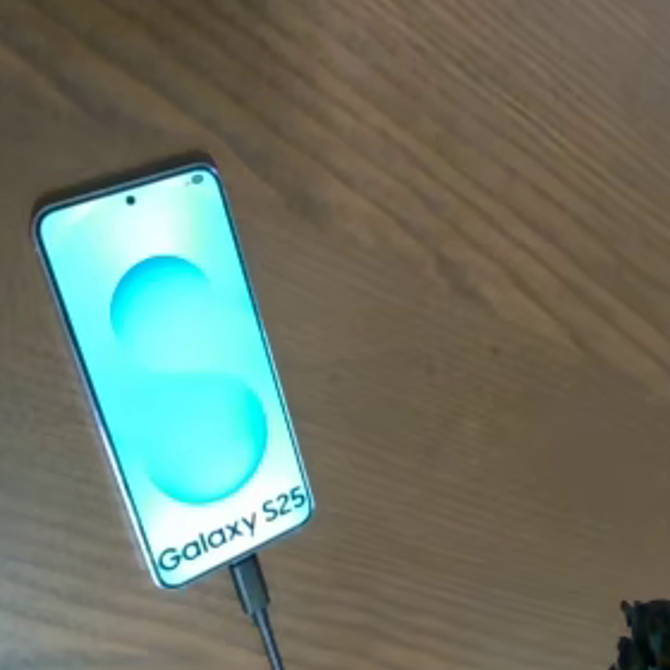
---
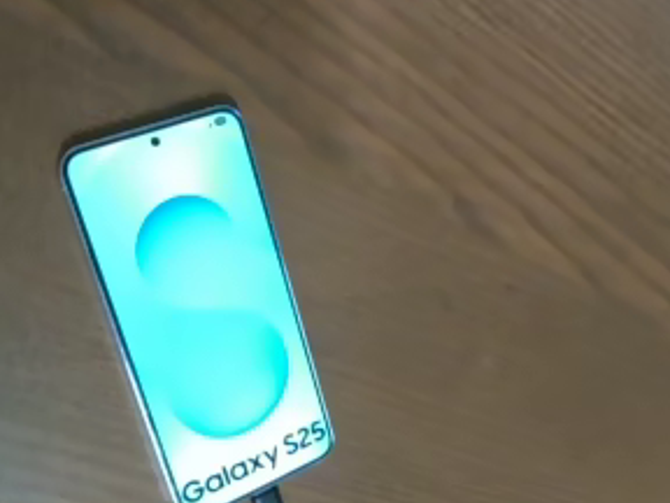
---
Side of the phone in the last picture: left.
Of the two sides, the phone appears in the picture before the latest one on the left.
